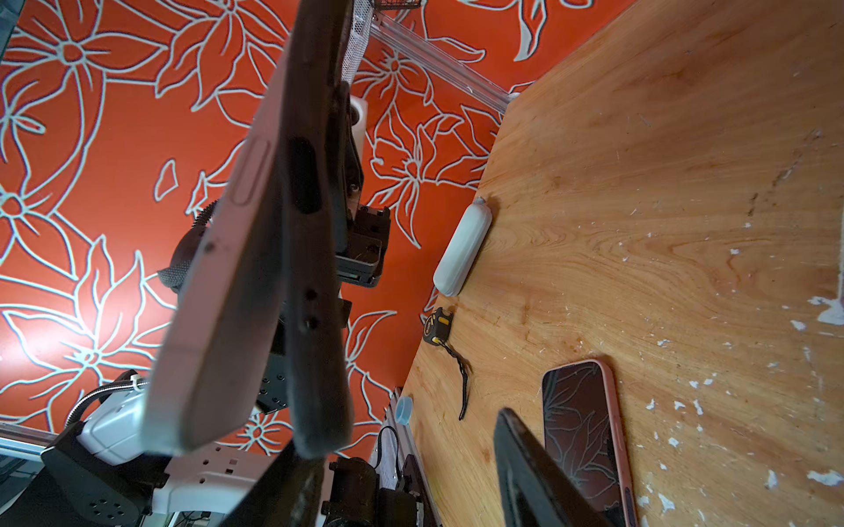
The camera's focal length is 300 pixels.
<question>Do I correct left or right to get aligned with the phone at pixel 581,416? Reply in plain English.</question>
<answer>I'm going with right.</answer>
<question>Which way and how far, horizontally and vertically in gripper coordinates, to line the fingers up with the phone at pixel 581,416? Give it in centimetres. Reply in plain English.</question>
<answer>Shift 14.4 centimeters to the right and 14.0 centimeters down.</answer>
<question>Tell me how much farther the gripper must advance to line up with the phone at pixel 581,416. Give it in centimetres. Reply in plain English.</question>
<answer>Looks like 10.9 centimeters.</answer>
